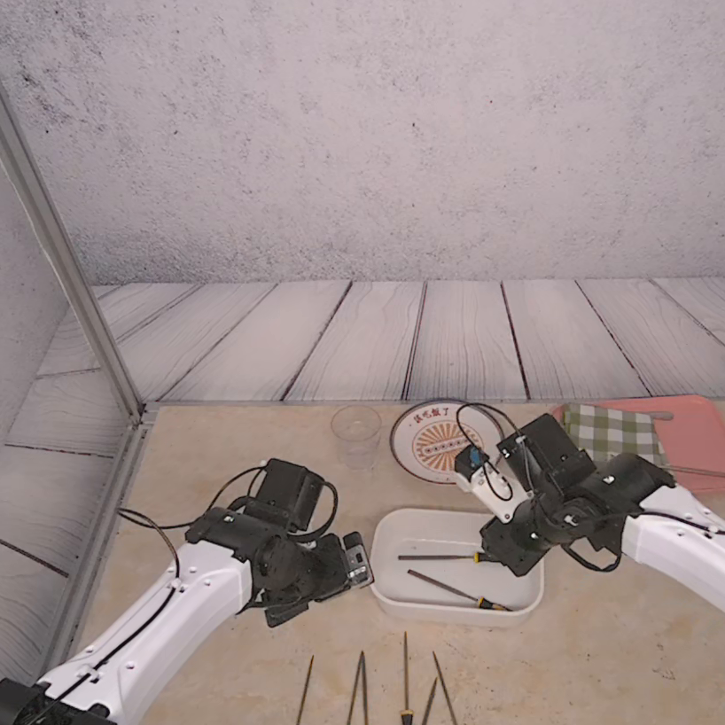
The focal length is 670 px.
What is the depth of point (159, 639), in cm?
49.2
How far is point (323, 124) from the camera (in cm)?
89.8
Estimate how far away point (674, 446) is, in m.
1.17
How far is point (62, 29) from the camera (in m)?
0.81
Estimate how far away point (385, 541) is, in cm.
99.8
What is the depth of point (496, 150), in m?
0.92
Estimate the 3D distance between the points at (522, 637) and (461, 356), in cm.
50.4
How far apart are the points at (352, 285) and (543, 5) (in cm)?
46.7
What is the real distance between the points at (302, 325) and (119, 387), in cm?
36.5
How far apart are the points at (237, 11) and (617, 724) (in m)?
1.00
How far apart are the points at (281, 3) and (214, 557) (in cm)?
65.8
